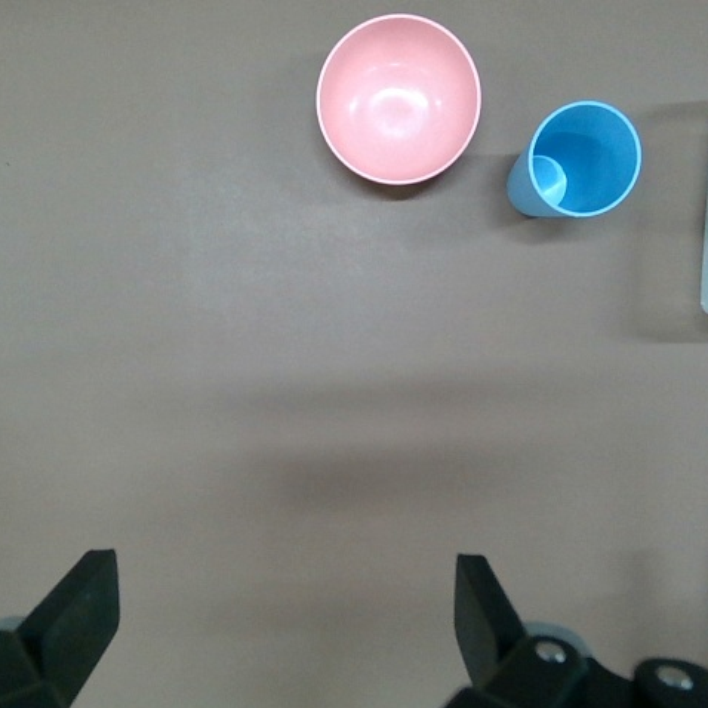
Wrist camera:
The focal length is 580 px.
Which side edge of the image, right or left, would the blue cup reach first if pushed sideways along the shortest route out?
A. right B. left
A. right

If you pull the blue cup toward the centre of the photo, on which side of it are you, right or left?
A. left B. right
A. left

